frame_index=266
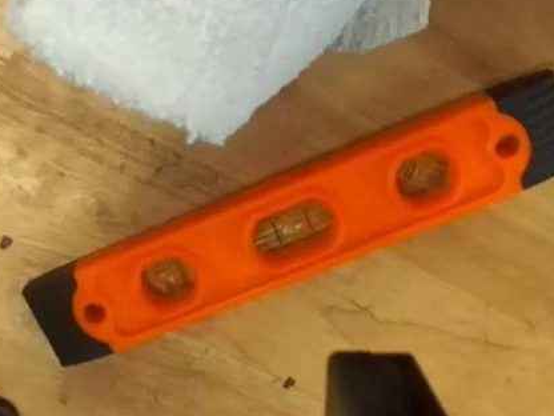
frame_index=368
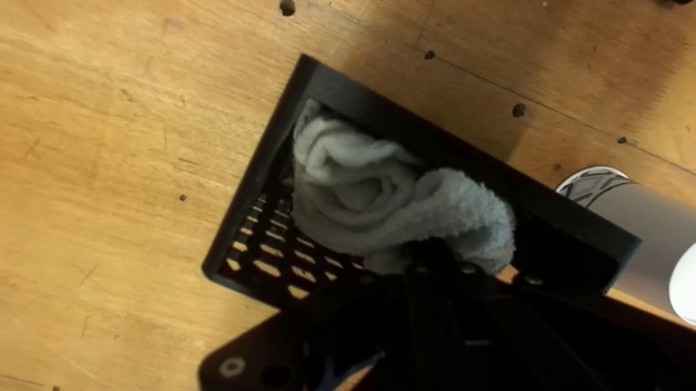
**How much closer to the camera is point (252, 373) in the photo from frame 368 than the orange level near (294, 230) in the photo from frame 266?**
321 mm

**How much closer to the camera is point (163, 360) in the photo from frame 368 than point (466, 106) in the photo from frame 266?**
105 mm

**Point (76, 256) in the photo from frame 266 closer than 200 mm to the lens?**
Nope

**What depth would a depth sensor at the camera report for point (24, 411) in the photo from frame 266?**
431 mm

